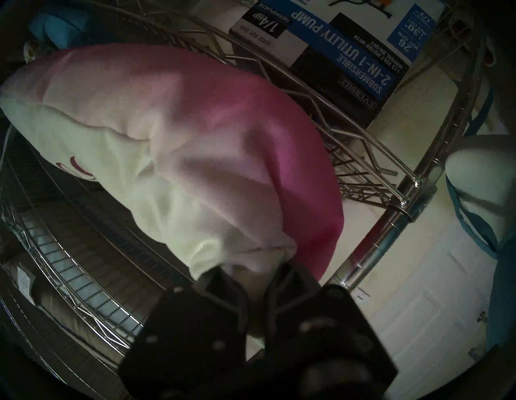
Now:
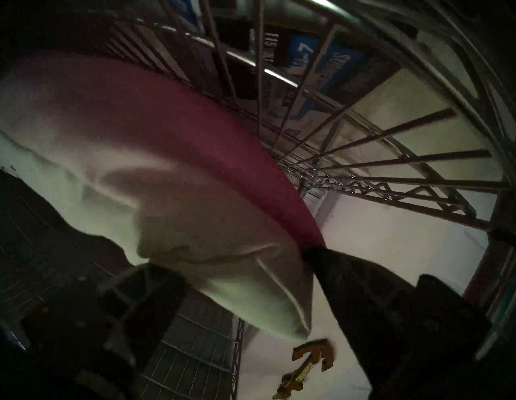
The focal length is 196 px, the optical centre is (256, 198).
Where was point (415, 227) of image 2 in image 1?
[402, 241]
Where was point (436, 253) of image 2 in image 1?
[419, 268]
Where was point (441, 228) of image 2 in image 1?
[426, 247]
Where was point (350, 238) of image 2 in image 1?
[345, 240]
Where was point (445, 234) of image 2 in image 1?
[430, 253]
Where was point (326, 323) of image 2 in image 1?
hidden
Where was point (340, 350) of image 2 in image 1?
hidden
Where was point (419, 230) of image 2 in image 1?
[406, 245]
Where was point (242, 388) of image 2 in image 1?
hidden
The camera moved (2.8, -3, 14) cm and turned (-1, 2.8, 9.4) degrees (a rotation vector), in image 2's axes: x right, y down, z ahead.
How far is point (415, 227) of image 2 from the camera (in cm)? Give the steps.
Same point in image 1: (402, 241)
Lens distortion: too large to triangulate
Depth by eye: about 55.6 cm
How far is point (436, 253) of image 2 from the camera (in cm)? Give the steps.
Same point in image 1: (419, 268)
Lens distortion: too large to triangulate
Depth by eye: about 57.8 cm
